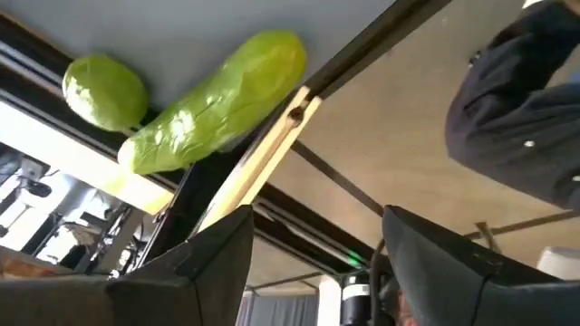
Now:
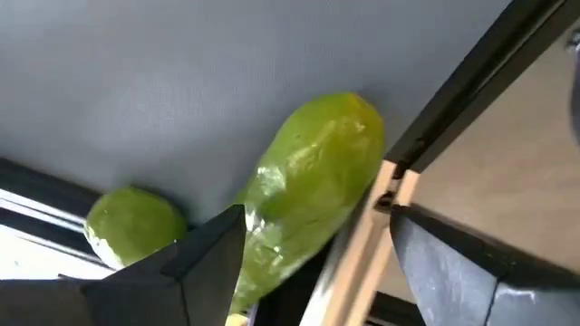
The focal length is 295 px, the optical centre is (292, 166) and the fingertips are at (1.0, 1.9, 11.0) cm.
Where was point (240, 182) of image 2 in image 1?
[201, 75]
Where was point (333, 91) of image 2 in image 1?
[281, 26]
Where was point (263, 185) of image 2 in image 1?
[225, 74]
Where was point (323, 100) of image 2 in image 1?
[275, 31]
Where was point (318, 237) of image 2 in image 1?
[253, 117]
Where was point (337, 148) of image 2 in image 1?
[276, 65]
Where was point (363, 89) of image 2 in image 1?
[301, 31]
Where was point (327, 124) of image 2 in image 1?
[274, 48]
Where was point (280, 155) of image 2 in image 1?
[240, 58]
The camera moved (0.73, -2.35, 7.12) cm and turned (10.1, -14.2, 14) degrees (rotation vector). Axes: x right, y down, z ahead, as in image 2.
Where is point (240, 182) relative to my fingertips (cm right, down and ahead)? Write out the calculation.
Match in image 1: (201, 75)
Lens distortion: small
Corrected for the turn = (201, 75) rotated by (-10.1, 14.2, -14) degrees = (266, 146)
Parallax in y = 146 - 182 = -36 px
Pixels from centre = 146 - 166 = -20 px
Depth = (focal length * move down - pixels from centre * move ahead) / parallax = (295 * (-2.35) - (-20) * 7.12) / (-36) = (-693.25 - (-142.4)) / (-36) = -550.85 / (-36) = 15.3 cm
Right of the camera = (x - centre x) * depth / focal length = (240 - 292) * 15.3 / 295 = -2.7 cm
Down from the camera = (y - centre y) * depth / focal length = (182 - 166) * 15.3 / 295 = 0.8 cm
From the fingertips = (right, down, depth) - fingertips = (-2.7, 0.8, 15.3) - (1.0, 1.9, 11.0) = (-3.7, -1.1, 4.3) cm
Would closing now pinch that exact spot? no
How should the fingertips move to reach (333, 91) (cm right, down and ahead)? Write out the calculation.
Match in image 1: (281, 26)
Lens distortion: small
Corrected for the turn = (281, 26) rotated by (-10.1, 14.2, -14) degrees = (327, 82)
Parallax in y = 82 - 91 = -9 px, too small to triangulate
Estimated depth: about 11.1 cm
Right of the camera = (x - centre x) * depth / focal length = (333 - 292) * 11.1 / 295 = 1.5 cm
Down from the camera = (y - centre y) * depth / focal length = (91 - 166) * 11.1 / 295 = -2.8 cm
From the fingertips = (right, down, depth) - fingertips = (1.5, -2.8, 11.1) - (1.0, 1.9, 11.0) = (0.5, -4.7, 0.1) cm
Would closing now pinch that exact spot? no
